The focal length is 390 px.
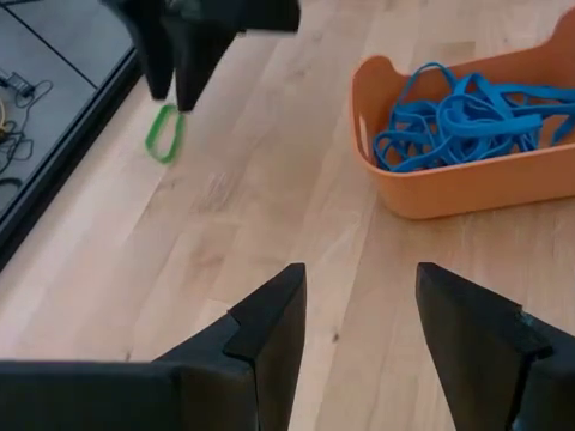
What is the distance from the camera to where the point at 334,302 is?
0.747ft

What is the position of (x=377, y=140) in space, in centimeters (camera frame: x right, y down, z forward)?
(6.1, -5.0, 25.5)

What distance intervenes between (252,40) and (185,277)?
10.60 inches

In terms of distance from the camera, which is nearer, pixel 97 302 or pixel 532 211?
pixel 532 211

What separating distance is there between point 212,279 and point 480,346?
21.8cm

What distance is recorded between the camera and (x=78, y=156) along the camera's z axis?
39.7cm

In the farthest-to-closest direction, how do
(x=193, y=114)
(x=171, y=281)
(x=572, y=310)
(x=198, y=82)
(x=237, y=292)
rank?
(x=193, y=114), (x=198, y=82), (x=171, y=281), (x=237, y=292), (x=572, y=310)

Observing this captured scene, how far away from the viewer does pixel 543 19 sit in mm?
290

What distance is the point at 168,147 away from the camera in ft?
1.191

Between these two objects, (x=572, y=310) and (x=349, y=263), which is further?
(x=349, y=263)

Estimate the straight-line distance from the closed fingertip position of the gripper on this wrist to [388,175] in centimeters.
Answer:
10.2

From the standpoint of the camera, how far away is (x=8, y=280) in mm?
338

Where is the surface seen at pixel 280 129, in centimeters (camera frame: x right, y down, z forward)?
(-0.5, -7.1, 32.5)

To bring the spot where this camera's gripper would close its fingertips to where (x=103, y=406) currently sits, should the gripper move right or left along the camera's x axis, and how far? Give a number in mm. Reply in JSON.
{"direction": "left", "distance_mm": 38}

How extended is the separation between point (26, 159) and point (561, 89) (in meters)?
2.531

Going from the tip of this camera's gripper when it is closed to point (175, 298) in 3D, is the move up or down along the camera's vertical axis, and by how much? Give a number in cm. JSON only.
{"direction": "down", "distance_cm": 3.6}

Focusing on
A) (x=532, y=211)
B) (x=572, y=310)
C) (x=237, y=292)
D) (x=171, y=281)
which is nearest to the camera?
(x=572, y=310)

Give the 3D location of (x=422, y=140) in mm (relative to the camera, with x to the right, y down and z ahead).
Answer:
(85, -47, 238)

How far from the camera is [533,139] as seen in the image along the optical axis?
8.22 inches

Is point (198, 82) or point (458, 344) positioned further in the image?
point (198, 82)

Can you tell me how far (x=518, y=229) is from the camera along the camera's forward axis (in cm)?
21.1

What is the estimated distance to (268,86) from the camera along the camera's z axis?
36.2 cm

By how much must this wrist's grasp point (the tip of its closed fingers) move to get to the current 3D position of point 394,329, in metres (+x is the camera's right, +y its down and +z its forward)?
(0.038, 0.042, 0.099)

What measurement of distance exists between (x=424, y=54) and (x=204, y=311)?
0.871 ft

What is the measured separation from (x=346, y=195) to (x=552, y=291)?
5.31 inches

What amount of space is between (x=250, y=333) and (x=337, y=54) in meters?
0.336

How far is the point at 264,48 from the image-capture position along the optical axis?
0.400m
